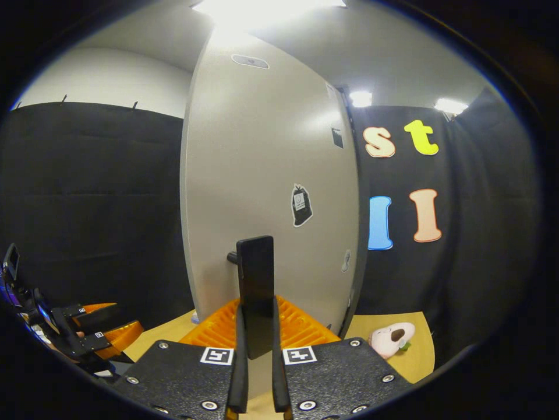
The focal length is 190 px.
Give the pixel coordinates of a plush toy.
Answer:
[391, 339]

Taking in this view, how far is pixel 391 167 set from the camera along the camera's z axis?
27.74 inches

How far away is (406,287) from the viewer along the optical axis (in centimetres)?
63.6

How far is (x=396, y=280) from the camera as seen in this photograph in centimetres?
65.6

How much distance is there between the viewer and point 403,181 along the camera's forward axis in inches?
27.02

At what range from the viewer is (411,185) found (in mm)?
673

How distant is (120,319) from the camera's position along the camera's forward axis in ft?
1.671
